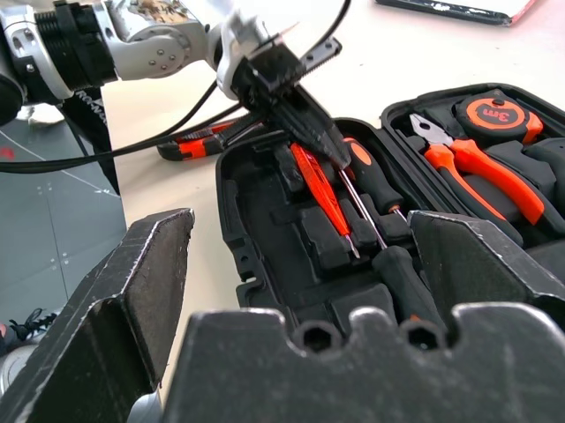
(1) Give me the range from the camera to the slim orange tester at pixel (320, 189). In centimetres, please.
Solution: 26 centimetres.
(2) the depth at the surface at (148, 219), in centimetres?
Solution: 8 centimetres.
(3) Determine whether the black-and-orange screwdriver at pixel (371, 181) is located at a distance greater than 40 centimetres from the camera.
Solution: No.
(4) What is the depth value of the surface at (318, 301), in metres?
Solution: 0.21 metres.
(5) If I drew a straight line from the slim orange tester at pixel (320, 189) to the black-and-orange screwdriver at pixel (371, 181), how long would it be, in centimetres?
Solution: 4 centimetres.
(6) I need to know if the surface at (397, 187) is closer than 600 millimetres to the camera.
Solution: Yes.
